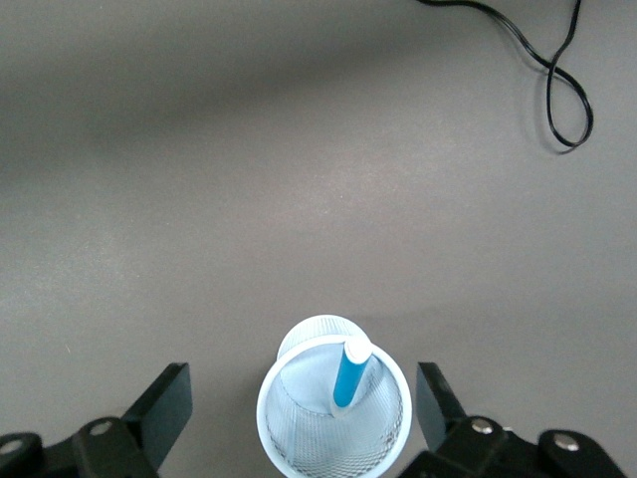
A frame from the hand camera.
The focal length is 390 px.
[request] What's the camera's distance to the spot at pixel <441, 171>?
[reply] 0.327 metres
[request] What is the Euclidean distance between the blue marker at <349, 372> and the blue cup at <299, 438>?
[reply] 0.078 metres
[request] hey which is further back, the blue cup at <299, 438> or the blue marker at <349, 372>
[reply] the blue cup
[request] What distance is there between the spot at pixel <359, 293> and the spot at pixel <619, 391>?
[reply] 0.233 metres
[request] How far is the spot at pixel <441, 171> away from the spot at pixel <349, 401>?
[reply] 0.199 metres
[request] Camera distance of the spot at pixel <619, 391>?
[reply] 0.319 metres
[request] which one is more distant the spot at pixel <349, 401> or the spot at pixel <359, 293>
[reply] the spot at pixel <359, 293>
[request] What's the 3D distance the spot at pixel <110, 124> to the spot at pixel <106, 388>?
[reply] 0.220 metres
